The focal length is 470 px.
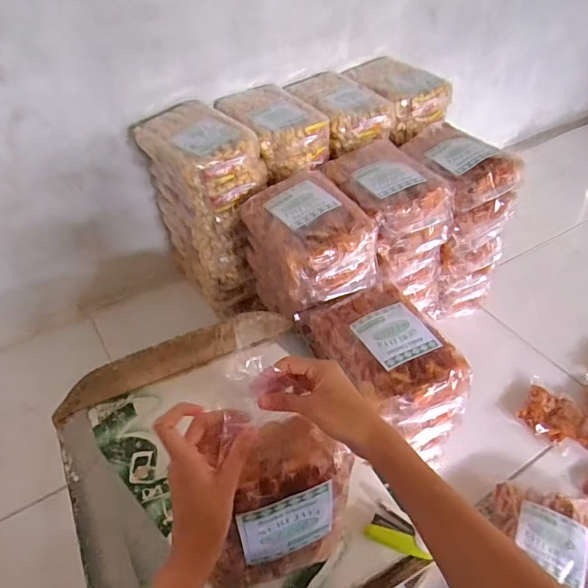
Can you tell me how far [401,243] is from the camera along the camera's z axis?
803mm

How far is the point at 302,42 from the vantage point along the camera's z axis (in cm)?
104.1

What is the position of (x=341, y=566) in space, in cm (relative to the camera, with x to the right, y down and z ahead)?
(5.8, 32.9, 56.2)

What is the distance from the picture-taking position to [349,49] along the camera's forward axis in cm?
112.3

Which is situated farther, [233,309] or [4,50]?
[233,309]

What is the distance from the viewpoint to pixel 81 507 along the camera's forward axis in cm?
59.4

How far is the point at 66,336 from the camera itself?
1073 millimetres

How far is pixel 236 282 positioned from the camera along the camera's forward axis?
98.9 cm

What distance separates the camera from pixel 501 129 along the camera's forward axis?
63.86 inches

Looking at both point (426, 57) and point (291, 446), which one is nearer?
point (291, 446)

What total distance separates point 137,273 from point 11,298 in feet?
0.851

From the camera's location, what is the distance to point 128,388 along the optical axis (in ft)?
2.292

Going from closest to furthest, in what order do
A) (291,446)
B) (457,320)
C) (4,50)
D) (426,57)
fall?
1. (291,446)
2. (4,50)
3. (457,320)
4. (426,57)

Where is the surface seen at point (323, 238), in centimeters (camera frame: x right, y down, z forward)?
(4.5, -8.4, 70.6)

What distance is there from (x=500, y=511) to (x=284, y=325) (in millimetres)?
442

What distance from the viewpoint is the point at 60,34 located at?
2.579ft

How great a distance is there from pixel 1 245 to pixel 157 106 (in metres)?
0.415

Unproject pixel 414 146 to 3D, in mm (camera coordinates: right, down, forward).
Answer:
(246, -300, 948)

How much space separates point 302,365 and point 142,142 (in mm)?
658

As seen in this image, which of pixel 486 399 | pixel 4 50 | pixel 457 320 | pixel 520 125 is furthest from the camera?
pixel 520 125

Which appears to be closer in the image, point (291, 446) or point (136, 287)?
point (291, 446)

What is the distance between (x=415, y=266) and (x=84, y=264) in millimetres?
707

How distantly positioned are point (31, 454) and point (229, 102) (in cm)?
79.2
